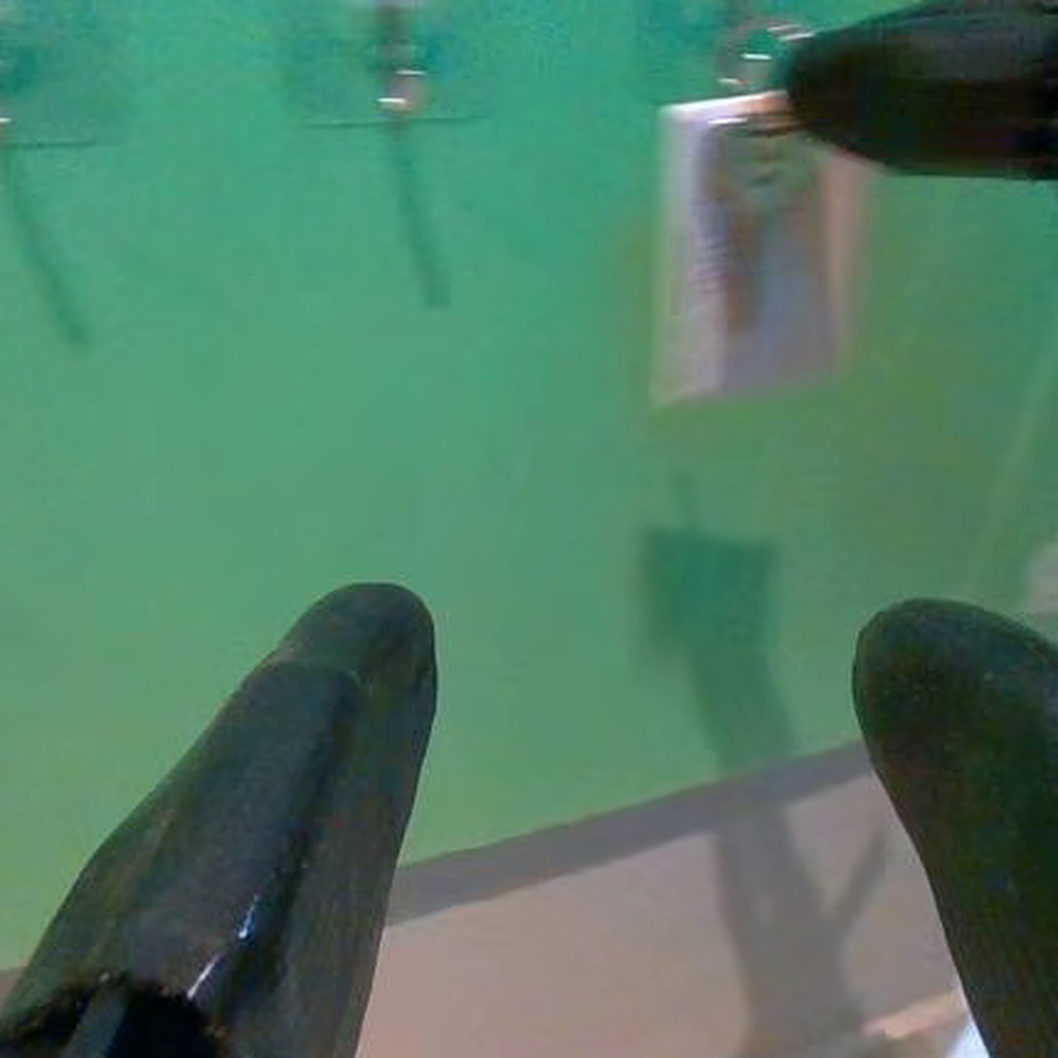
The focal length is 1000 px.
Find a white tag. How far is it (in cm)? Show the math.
Position in the image: (758, 225)
Edges: (755, 388), (763, 95)
Size in the image = √((763 − 755)² + (388 − 95)²) = 293 px
Physical size ≈ 8.9 cm
Distance = focal length × physical size / size in the image = 1000 × 8.9 / 293 = 30.4 cm
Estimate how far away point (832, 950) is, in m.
0.642
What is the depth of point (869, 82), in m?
0.199
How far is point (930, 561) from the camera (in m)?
0.410
